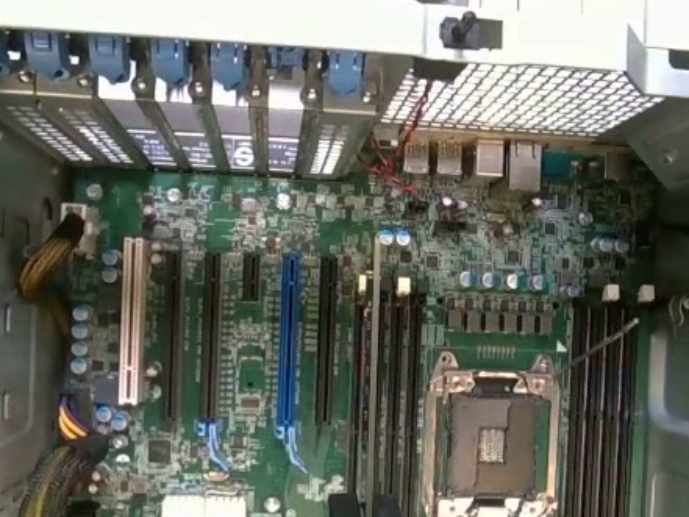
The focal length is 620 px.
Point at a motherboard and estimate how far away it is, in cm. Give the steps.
Pixel: (291, 342)
Endpoints: (67, 383), (644, 369)
Size in the image = sqrt((644 - 67)^2 + (383 - 369)^2) = 577 px
True size ≈ 32.0 cm
Depth = focal length * true size / size in the image = 620 * 32.0 / 577 = 34.4 cm
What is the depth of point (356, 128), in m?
0.245
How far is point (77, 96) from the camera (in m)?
0.218
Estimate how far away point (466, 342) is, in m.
0.342
